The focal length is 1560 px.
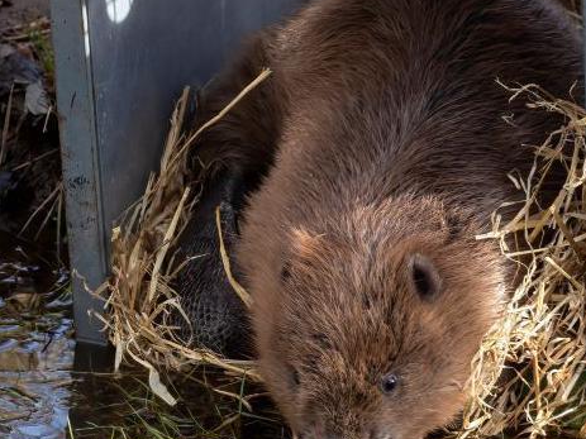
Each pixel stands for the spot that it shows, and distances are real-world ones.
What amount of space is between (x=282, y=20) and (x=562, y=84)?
1.27 metres

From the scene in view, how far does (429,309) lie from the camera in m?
4.47

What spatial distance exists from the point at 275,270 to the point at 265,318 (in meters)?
0.15

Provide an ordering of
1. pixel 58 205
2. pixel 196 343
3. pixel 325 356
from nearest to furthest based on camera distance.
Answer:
pixel 325 356 < pixel 196 343 < pixel 58 205

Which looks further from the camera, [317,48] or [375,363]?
[317,48]

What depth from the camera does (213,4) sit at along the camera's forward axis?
614 centimetres

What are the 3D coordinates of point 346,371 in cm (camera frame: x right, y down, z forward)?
(15, 42, 435)

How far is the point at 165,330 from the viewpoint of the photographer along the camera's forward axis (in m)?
5.31

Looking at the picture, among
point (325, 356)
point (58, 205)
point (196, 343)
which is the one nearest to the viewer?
point (325, 356)

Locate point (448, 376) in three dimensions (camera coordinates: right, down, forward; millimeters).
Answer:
(449, 453, 4509)

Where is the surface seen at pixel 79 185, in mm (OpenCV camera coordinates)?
(-746, -119, 5437)

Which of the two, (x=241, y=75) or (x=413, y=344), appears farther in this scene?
(x=241, y=75)

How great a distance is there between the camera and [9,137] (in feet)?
22.1

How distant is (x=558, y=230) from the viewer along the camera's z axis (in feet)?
15.9

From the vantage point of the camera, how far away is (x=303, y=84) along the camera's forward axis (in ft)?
18.1

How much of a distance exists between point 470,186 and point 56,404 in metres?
1.47

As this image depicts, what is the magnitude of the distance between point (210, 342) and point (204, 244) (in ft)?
1.33

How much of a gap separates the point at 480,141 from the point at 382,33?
2.05 feet

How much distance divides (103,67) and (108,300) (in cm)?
80

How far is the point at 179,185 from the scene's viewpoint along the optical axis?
5776mm

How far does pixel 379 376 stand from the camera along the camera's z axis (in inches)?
172

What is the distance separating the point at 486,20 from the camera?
209 inches

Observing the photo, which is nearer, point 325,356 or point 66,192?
point 325,356
